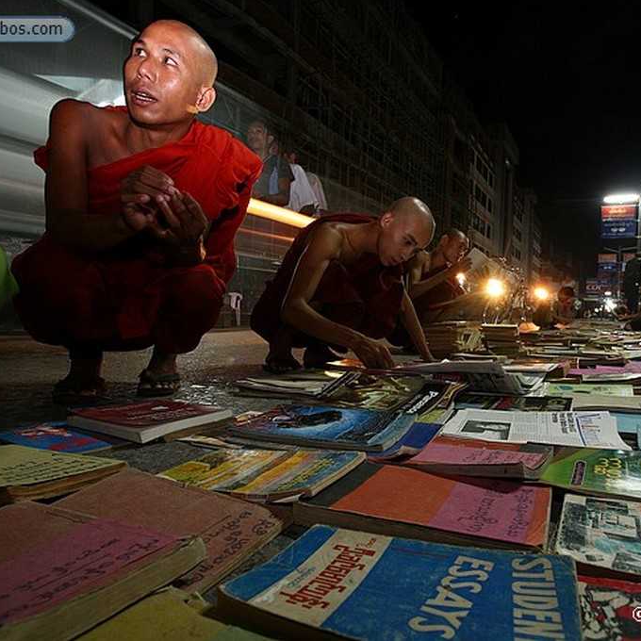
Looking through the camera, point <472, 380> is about 106 centimeters away.
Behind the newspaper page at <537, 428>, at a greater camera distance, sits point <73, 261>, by 13 centimeters.
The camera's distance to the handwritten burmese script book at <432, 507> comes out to 49 centimeters.
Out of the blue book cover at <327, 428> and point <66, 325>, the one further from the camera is point <66, 325>.
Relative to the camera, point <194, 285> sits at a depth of 98 centimeters.
